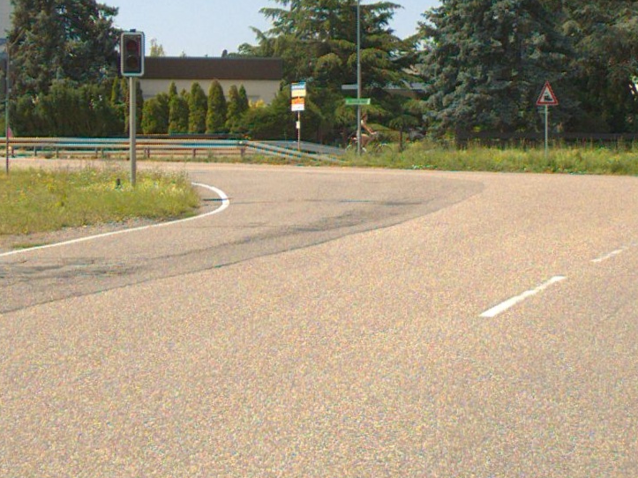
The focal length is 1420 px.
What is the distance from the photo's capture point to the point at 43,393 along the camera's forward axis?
776cm

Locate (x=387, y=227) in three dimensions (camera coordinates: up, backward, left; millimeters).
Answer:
(147, -18887, -913)

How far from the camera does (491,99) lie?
6460cm

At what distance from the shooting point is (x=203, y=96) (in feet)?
213

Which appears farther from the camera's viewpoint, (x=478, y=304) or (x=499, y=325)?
(x=478, y=304)

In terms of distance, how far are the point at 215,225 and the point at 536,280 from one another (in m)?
7.27

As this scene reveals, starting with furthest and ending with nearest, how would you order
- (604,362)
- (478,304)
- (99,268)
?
(99,268) → (478,304) → (604,362)

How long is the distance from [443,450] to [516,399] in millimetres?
1358

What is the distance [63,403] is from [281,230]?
1110 cm

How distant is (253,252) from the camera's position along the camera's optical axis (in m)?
15.6

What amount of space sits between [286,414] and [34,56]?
62.4 metres

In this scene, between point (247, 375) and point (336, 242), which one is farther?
point (336, 242)

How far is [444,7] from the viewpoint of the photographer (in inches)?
2649

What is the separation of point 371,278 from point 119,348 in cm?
448

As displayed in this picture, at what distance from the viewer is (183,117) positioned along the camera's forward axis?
65.0 m

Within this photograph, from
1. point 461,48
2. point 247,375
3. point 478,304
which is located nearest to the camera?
point 247,375

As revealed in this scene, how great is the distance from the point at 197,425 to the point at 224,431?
0.22 meters

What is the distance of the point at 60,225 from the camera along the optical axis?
764 inches

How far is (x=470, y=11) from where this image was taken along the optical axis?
2547 inches

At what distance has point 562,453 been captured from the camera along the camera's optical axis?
6685 millimetres

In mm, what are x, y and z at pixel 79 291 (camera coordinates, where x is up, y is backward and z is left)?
(-421, -12168, 2016)

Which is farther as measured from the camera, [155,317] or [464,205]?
[464,205]

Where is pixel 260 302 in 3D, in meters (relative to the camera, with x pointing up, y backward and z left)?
(-0.49, -11.71, 0.47)
